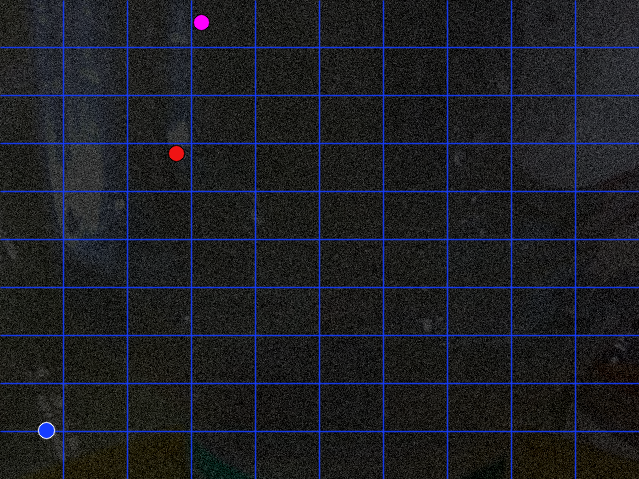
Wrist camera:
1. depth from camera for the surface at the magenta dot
98 mm.
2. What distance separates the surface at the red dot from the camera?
98 mm.
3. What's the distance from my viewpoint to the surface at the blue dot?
105 mm.
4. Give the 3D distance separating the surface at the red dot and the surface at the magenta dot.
22 mm.
